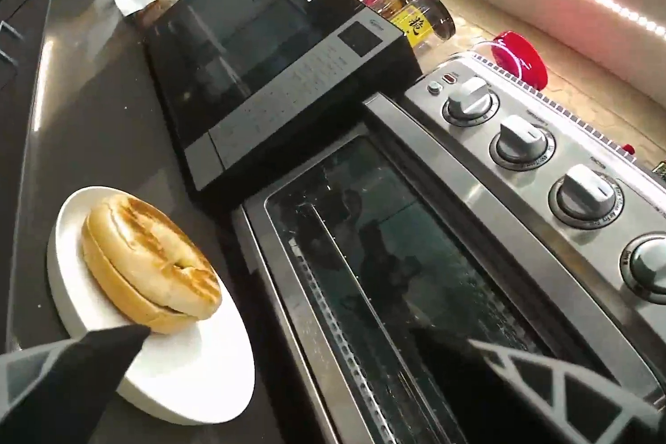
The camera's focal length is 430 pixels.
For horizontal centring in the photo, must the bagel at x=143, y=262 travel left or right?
Right.
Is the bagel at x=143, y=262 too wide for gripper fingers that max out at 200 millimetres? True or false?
False.
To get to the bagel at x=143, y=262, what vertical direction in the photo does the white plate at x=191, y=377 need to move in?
Up.
